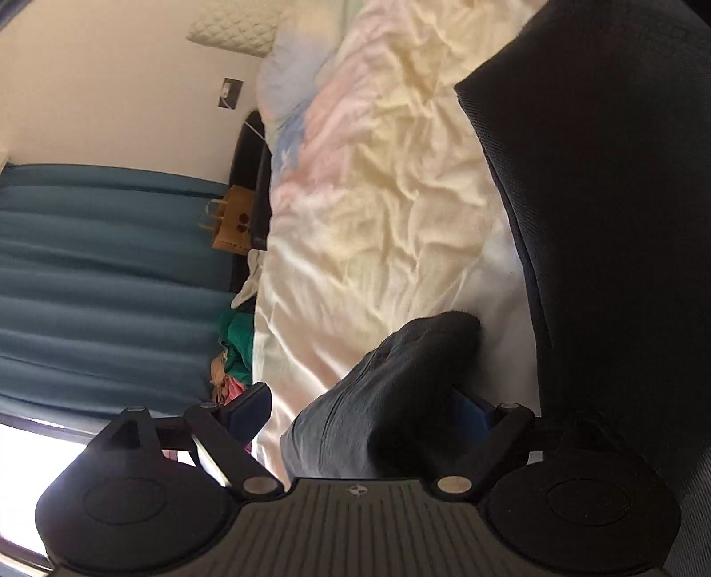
| farthest of the surface at (188, 469) and the surface at (277, 312) | the surface at (277, 312) |
| sensor-to-surface at (355, 150) distance | 0.332 m |
| Distance (the surface at (277, 312), the surface at (355, 150)) | 0.251 m |
